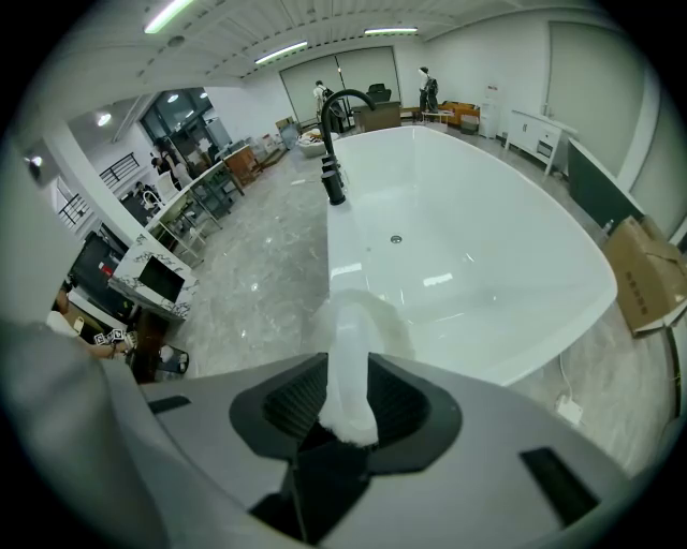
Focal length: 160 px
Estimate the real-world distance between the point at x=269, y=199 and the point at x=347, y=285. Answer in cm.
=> 236.6 centimeters
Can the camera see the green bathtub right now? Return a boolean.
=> false
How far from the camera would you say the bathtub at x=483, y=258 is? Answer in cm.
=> 62.2 centimeters
